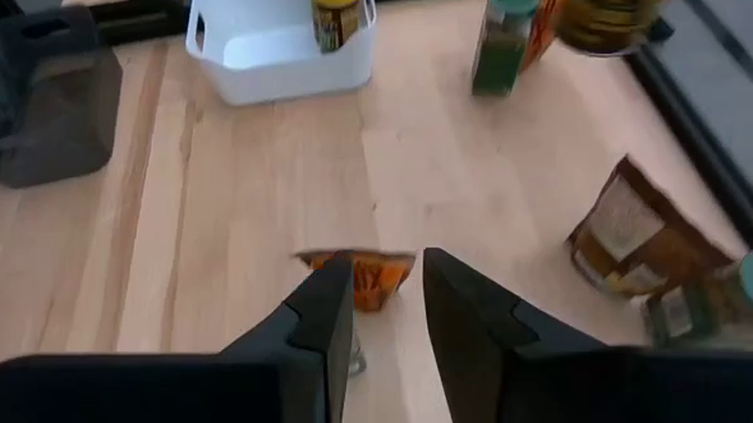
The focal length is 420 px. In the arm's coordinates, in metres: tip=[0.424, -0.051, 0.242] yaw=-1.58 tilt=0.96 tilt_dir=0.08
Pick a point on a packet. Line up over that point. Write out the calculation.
Packet: at (641, 249)
Spot straight below the gripper: (399, 400)
Gap right in the picture ≈ 0.170 m
Gap up in the picture ≈ 0.081 m
Picture right, in the arm's axes = (cos(yaw), sin(yaw)) = (cos(-1.58), sin(-1.58)) = (-0.009, -1.000)
Picture up, in the arm's axes = (-sin(yaw), cos(yaw)) = (1.000, -0.009)
Move = gap right · picture right + gap up · picture up = 0.170 · (-0.009, -1.000) + 0.081 · (1.000, -0.009) = (0.079, -0.171) m
New position = tip + move = (0.424, -0.051) + (0.079, -0.171) = (0.503, -0.222) m
Distance to move = √(0.079² + (-0.171)²) = 0.188 m
Already lined up (within 0.02 m)? 0.188 ≥ 0.02, so no
